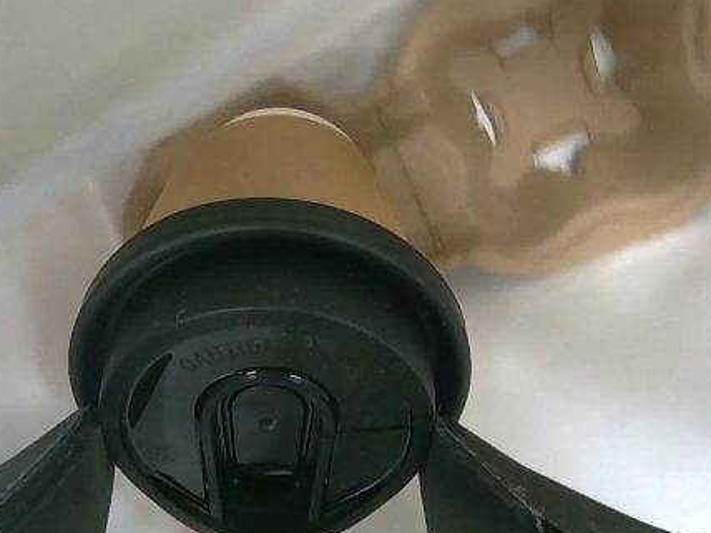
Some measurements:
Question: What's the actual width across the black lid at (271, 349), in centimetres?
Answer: around 7.8cm

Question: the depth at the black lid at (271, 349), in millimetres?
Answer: around 125mm

